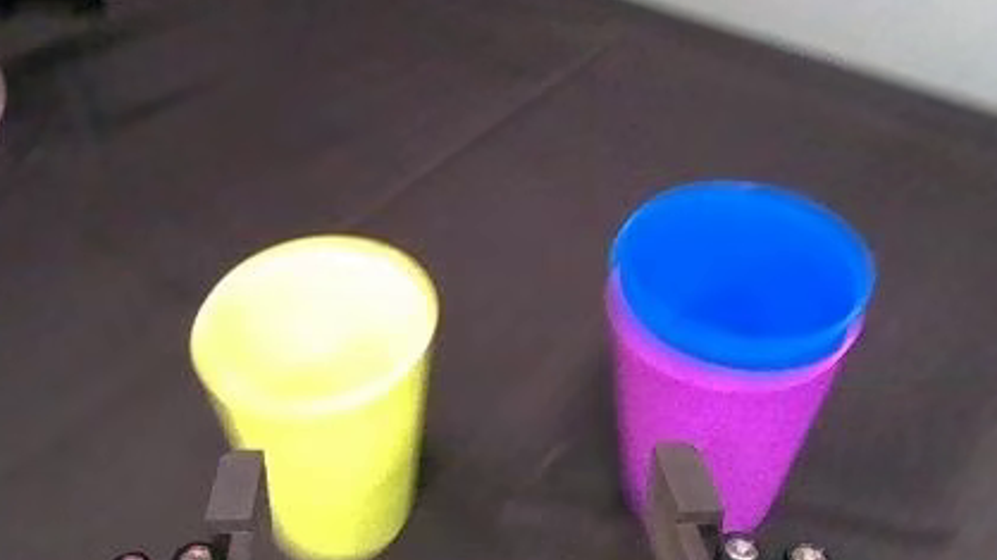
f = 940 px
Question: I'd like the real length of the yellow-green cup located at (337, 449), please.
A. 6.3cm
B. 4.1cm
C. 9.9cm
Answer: C

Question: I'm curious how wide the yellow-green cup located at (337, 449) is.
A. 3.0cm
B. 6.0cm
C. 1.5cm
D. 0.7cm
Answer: B

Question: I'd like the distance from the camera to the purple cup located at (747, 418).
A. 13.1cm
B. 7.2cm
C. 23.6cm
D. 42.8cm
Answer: C

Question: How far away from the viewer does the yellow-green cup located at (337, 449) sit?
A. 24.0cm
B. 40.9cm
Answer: A

